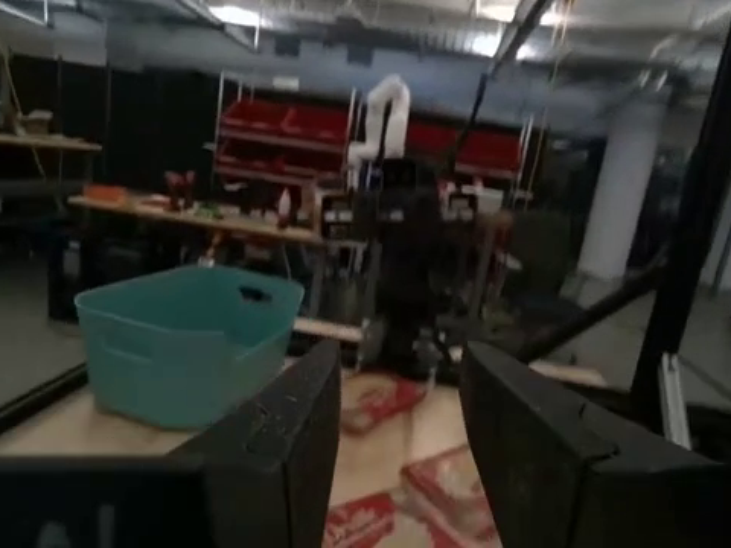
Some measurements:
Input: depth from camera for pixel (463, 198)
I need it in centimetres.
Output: It's about 57.1 cm away.
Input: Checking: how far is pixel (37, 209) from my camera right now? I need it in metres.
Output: 3.491 m or so.
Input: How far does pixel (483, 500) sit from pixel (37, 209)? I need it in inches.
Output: Around 155.9 in.
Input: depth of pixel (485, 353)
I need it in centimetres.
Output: The camera is 9.5 cm from pixel (485, 353).
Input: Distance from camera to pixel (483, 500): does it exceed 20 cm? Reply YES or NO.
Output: YES
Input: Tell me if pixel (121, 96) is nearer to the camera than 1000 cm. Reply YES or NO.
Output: YES
